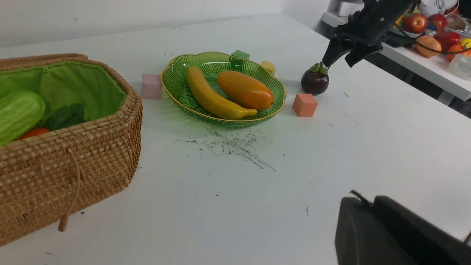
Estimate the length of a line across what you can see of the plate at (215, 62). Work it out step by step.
Actual size ≈ 24.0 cm
Edges: (162, 72), (283, 107)
Size in the image = sqrt((283 - 162)^2 + (107 - 72)^2) = 126 px
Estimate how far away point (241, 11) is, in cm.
104.7
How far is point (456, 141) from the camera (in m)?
0.751
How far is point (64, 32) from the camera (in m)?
0.750
